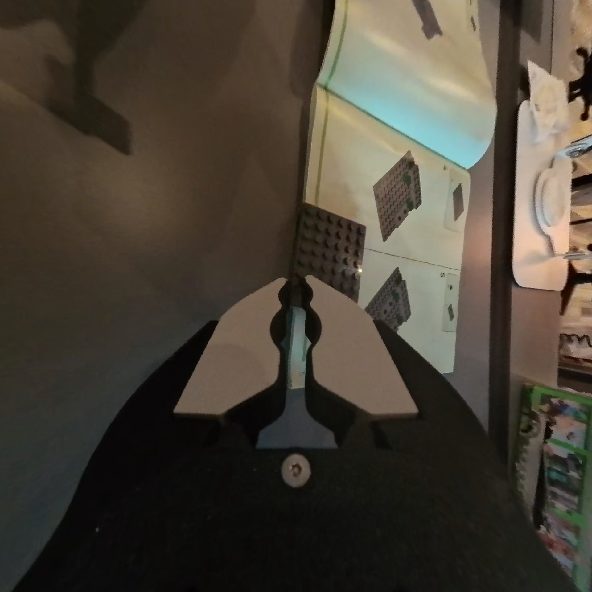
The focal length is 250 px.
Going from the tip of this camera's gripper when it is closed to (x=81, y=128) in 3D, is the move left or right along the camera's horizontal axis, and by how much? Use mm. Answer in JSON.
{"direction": "left", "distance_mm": 97}

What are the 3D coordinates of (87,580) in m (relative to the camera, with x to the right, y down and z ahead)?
(-0.031, 0.043, 0.037)

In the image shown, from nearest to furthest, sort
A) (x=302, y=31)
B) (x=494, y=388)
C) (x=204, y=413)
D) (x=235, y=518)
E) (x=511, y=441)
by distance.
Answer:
(x=235, y=518) → (x=204, y=413) → (x=302, y=31) → (x=494, y=388) → (x=511, y=441)

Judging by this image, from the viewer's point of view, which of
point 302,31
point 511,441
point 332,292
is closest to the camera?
point 332,292

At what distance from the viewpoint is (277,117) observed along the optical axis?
0.155 m

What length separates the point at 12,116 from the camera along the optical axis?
0.333 ft

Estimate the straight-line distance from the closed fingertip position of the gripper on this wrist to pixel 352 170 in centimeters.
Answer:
9.8

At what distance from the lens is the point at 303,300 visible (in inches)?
4.97

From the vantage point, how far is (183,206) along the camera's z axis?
132 millimetres

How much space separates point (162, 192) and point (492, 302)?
1.081ft

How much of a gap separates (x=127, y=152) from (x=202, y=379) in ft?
0.387

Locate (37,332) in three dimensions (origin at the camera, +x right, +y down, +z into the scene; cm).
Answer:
(-11.1, 1.6, 10.6)

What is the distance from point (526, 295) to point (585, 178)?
1.691m

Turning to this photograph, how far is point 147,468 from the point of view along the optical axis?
0.053 metres

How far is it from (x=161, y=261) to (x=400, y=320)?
17.9 centimetres

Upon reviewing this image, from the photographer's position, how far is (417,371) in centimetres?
7.5

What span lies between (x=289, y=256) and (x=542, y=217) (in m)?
0.361

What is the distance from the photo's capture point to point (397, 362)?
3.06 inches

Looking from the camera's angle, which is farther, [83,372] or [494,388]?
[494,388]

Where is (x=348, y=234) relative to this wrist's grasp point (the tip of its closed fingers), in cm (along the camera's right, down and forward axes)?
(3.6, -3.4, 2.5)

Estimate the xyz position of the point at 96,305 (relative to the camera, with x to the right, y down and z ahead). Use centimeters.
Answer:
(-9.3, 0.5, 11.6)

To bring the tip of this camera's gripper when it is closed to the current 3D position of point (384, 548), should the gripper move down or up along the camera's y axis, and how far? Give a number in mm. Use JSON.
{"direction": "down", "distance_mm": 49}

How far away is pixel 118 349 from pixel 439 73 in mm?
289

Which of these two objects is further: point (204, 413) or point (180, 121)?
point (180, 121)

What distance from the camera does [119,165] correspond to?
0.119 m

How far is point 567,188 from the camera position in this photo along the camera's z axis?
35.4cm

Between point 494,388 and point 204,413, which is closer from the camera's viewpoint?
point 204,413
